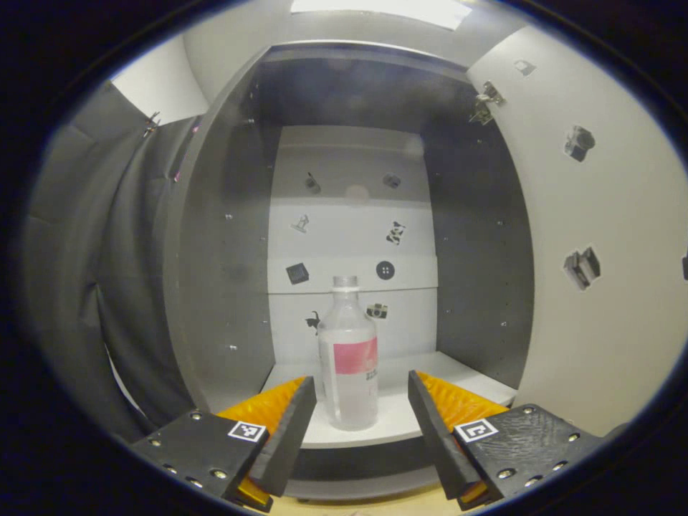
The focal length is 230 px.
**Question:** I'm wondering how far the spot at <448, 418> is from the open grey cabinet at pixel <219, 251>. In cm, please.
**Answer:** 26.0

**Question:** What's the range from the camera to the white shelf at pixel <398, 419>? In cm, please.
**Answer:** 21.2

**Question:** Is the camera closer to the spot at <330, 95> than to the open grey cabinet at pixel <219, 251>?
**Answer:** no

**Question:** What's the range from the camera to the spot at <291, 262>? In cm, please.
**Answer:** 46.5

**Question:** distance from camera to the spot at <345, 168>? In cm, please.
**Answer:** 50.4

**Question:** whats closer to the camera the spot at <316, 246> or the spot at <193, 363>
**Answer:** spot at <193, 363>

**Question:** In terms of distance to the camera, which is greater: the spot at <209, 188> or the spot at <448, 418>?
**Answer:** spot at <209, 188>

